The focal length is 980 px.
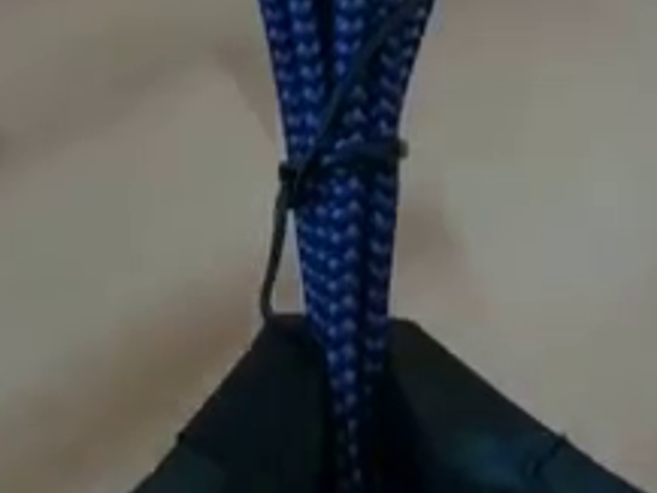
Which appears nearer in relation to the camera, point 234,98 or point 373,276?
point 373,276

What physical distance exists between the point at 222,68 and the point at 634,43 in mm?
106

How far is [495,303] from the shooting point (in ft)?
0.782

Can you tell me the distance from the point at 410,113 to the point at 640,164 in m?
0.061

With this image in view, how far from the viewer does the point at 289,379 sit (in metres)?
0.086

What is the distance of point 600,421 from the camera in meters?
0.244

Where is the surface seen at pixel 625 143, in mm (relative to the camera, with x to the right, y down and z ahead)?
(73, -26, 249)

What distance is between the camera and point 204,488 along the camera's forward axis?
2.63 inches

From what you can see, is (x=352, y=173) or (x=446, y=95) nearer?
(x=352, y=173)

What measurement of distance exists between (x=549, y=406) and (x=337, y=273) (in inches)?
6.21

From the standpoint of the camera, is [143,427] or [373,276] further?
[143,427]

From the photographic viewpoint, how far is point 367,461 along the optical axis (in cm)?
9.0

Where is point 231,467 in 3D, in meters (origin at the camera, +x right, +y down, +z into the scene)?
(-0.007, 0.016, 0.070)

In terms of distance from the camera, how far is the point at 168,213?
0.720 ft

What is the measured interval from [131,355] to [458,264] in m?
0.080

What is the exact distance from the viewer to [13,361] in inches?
8.24

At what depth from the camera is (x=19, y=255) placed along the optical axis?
211 mm
